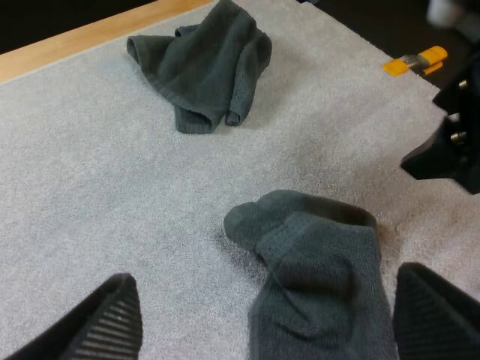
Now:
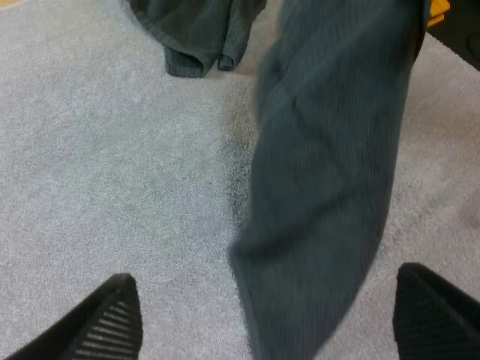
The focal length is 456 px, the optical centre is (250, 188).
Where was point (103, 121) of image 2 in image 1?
[116, 179]
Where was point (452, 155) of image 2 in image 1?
[459, 200]
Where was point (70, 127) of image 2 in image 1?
[85, 187]
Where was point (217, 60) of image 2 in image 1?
[224, 116]
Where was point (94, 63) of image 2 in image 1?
[108, 124]
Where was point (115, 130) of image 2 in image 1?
[128, 187]
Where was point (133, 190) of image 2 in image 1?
[145, 246]
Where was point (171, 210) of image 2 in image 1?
[183, 264]
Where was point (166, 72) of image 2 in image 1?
[177, 129]
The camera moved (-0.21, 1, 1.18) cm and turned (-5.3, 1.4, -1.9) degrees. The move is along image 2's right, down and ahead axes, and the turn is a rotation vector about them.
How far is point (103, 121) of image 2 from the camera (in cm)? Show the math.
Same point in image 1: (116, 179)
Lens distortion: small
Corrected for the turn = (116, 179) rotated by (5.3, -1.4, 1.9) degrees = (104, 132)
Parallax in y = 132 - 121 = 11 px
Pixels from centre = 132 - 188 = -56 px
Depth = (focal length * move down - pixels from centre * move ahead) / parallax = (456 * 1 - (-56) * 1.18) / 11 = (456 - (-66.08)) / 11 = 522.08 / 11 = 47.5 cm
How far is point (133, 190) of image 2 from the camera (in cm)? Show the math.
Same point in image 1: (145, 246)
Lens distortion: small
Corrected for the turn = (145, 246) rotated by (5.3, -1.4, 1.9) degrees = (133, 200)
Parallax in y = 200 - 190 = 10 px
Pixels from centre = 200 - 188 = 12 px
Depth = (focal length * move down - pixels from centre * move ahead) / parallax = (456 * 1 - 12 * 1.18) / 10 = (456 - 14.16) / 10 = 441.84 / 10 = 44.2 cm
